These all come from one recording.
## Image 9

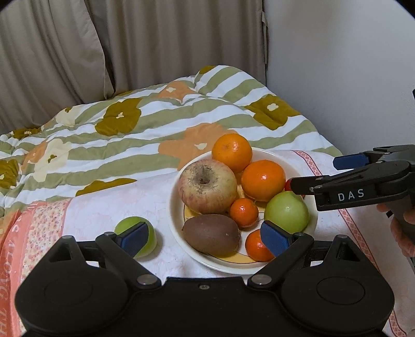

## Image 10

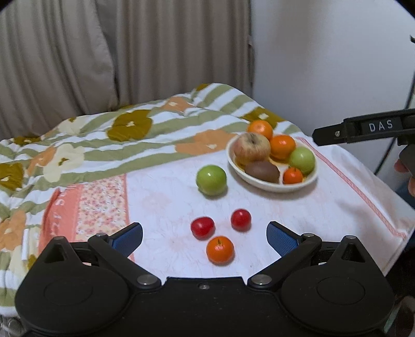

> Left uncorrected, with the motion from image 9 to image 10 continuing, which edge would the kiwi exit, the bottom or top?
top
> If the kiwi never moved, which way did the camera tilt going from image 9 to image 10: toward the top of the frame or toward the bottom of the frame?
toward the bottom of the frame
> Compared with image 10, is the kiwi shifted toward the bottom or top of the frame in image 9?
bottom
